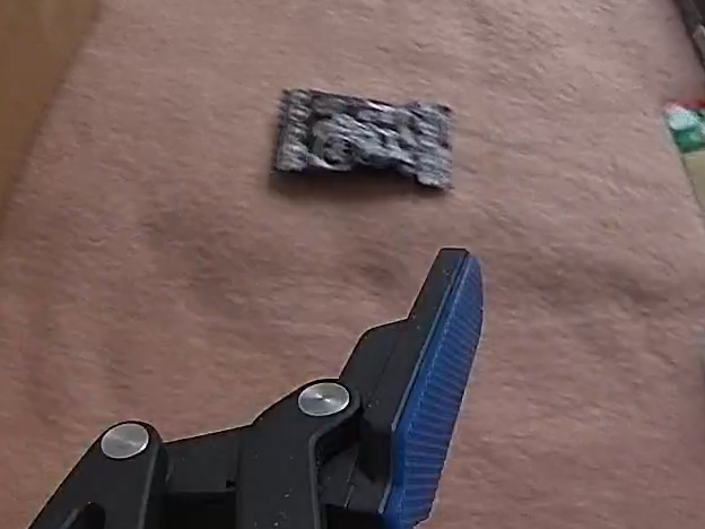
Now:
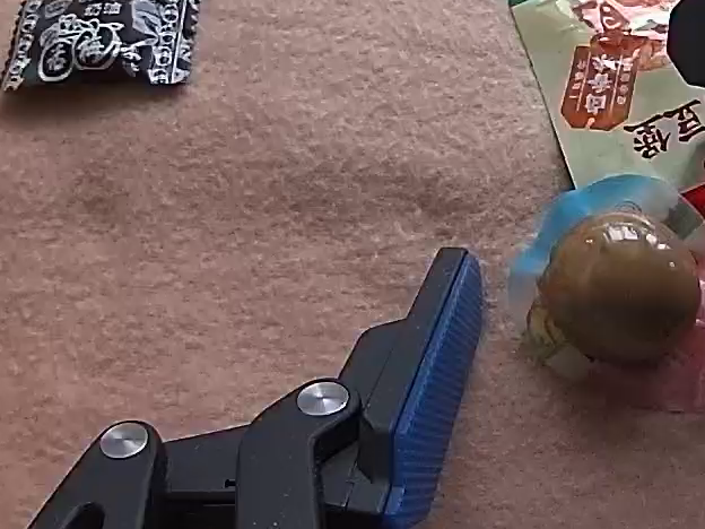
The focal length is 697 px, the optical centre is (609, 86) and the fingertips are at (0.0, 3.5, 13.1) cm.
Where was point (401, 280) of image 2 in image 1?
[614, 344]
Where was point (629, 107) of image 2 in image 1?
out of view
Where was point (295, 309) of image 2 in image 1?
[541, 360]
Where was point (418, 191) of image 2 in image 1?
[627, 284]
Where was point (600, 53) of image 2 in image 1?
out of view
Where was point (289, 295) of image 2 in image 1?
[536, 350]
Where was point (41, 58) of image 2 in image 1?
[318, 147]
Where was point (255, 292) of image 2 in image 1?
[511, 346]
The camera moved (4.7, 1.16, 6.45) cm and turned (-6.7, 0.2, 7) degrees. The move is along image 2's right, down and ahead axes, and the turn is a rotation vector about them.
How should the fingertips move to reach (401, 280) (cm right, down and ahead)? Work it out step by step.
In image 1: (614, 344)
Lens distortion: significant, but it mostly cancels in the depth
Without the rotation = (614, 344) rotated by (6.7, -0.2, -7) degrees = (637, 253)
Parallax in x = 637 - 401 = 236 px
Pixels from centre = 637 - 609 = 28 px
Depth = (focal length · move right - pixels from centre · move ahead) / parallax = (697 · 4.7 - 28 · 6.45) / 236 = (3275.9 - 180.6) / 236 = 3095.3 / 236 = 13.1 cm
Right of the camera ≈ -4.2 cm
Down from the camera ≈ 3.9 cm
Offset = (right, down, depth) - fingertips = (-4.2, 3.9, 13.1) - (0.0, 3.5, 13.1) = (-4.2, 0.4, 0.0) cm
Between the fingers? maybe
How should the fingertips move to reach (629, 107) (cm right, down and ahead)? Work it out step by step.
In image 1: out of view, so can't triangulate
Depth by eye ≈ 14.4 cm
Right of the camera = (x - centre x) · depth / focal length = (629 - 609) · 14.4 / 697 = 0.4 cm
Down from the camera = (y - centre y) · depth / focal length = (107 - 86) · 14.4 / 697 = 0.4 cm
Offset = (right, down, depth) - fingertips = (0.4, 0.4, 14.4) - (0.0, 3.5, 13.1) = (0.4, -3.1, 1.3) cm
Between the fingers? no
